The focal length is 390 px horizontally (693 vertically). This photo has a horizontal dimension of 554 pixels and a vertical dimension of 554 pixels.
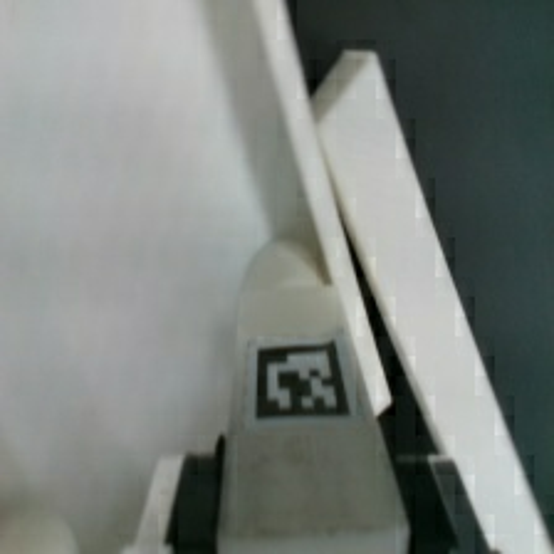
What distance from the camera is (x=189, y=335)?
0.486ft

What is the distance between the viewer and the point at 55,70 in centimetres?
12.7

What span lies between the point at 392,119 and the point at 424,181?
0.045 metres

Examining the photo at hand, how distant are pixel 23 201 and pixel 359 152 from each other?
112mm

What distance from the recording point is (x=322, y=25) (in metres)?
0.139

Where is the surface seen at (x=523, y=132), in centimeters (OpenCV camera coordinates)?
(9.6, -3.1, 15.5)

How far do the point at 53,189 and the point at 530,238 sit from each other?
0.605 feet

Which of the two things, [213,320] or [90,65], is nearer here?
[90,65]

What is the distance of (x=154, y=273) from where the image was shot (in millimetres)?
142

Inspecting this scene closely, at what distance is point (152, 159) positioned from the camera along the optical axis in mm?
135

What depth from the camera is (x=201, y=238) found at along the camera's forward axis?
142 mm

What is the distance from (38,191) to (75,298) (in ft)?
0.077

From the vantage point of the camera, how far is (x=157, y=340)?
147 mm

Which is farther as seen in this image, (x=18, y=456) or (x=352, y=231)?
(x=18, y=456)

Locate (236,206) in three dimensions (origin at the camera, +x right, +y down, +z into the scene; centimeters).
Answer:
(-1.6, -1.4, 14.2)

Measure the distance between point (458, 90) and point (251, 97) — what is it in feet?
0.260

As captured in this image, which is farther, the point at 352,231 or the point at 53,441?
the point at 53,441

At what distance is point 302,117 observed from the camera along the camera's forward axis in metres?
0.113

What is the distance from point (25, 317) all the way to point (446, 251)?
0.525ft

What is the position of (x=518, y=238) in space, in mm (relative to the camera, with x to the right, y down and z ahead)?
(99, -8, 163)

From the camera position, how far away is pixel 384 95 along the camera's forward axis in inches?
4.49
